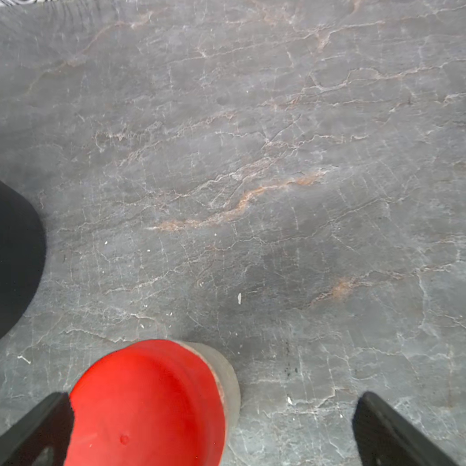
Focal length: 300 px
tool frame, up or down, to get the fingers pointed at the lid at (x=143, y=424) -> It's down.
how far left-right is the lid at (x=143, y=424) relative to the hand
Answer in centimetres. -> Probably 2.9 centimetres left.
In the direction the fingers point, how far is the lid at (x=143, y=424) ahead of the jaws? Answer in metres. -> I'd say 0.012 metres.
